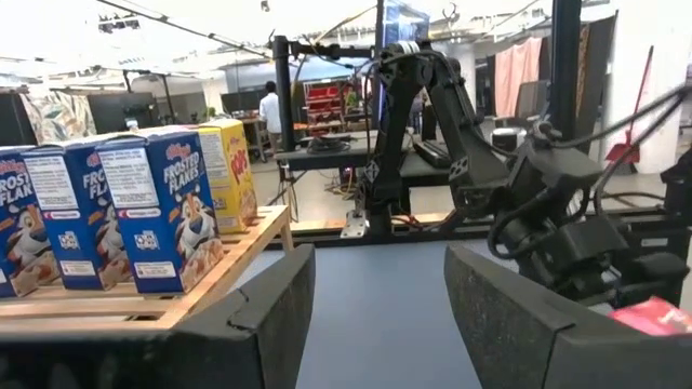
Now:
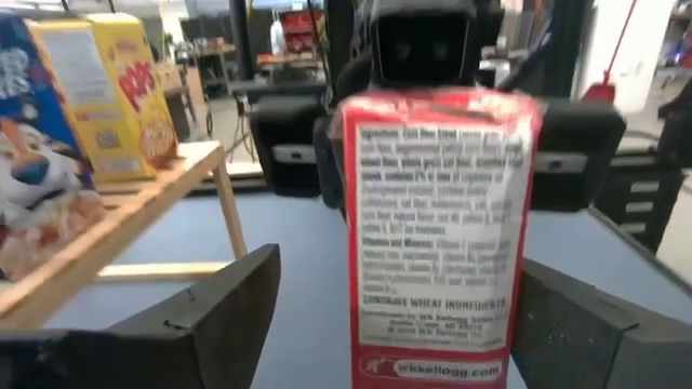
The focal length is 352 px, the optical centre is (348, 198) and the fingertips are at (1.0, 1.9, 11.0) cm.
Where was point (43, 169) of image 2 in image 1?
[200, 223]
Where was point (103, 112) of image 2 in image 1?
[218, 185]
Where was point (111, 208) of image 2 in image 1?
[226, 251]
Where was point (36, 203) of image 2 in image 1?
[196, 245]
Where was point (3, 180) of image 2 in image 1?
[186, 230]
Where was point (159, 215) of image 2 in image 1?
[252, 259]
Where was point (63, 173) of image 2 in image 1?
[208, 226]
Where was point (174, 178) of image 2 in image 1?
[261, 232]
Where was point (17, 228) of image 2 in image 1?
[189, 260]
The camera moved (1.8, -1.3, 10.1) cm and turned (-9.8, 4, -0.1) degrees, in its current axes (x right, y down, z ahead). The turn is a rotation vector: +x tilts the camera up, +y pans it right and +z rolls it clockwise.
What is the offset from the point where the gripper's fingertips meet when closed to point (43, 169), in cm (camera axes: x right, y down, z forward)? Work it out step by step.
Same point in image 1: (200, 223)
Lens distortion: small
With the camera's turn undone = (200, 223) rotated by (9.8, -4, 0.1) degrees = (170, 162)
Disparity in x = 170 - 43 = 127 px
Pixels from centre = 170 - 348 = -178 px
Depth = (focal length · move right - pixels from centre · move ahead) / disparity = (352 · 1.8 - (-178) · 10.1) / 127 = (633.6 - (-1797.8)) / 127 = 2431.4 / 127 = 19.1 cm
Right of the camera ≈ -16.8 cm
Down from the camera ≈ -1.6 cm
From the fingertips = (right, down, depth) - fingertips = (-16.8, -1.6, 19.1) - (1.0, 1.9, 11.0) = (-17.8, -3.5, 8.1) cm
Between the fingers? no
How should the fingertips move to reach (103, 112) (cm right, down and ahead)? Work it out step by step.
Same point in image 1: (218, 185)
Lens distortion: small
With the camera's turn undone = (218, 185) rotated by (9.8, -4, 0.1) degrees = (186, 122)
Disparity in x = 186 - 103 = 83 px
Pixels from centre = 186 - 348 = -162 px
Depth = (focal length · move right - pixels from centre · move ahead) / disparity = (352 · 1.8 - (-162) · 10.1) / 83 = (633.6 - (-1636.2)) / 83 = 2269.8 / 83 = 27.3 cm
Right of the camera ≈ -19.3 cm
Down from the camera ≈ -6.7 cm
From the fingertips = (right, down, depth) - fingertips = (-19.3, -6.7, 27.3) - (1.0, 1.9, 11.0) = (-20.3, -8.6, 16.3) cm
Between the fingers? no
